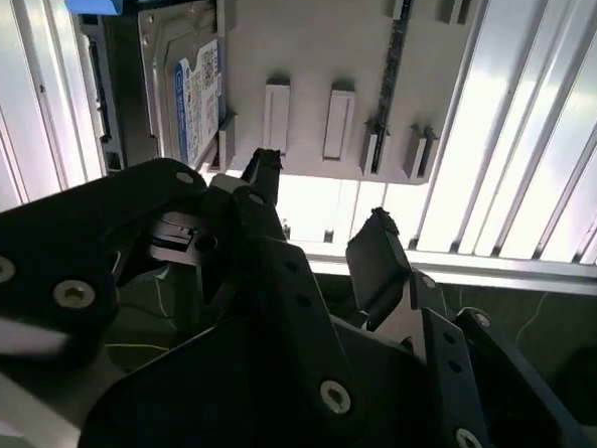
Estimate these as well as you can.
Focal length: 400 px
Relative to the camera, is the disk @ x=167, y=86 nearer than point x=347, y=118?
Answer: yes
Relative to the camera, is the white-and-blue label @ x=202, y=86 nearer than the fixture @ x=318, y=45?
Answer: yes
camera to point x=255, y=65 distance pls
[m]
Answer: 0.283 meters
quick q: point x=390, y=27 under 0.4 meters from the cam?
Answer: yes
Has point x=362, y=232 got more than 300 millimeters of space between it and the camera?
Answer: no
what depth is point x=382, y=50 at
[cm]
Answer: 27.8 centimeters
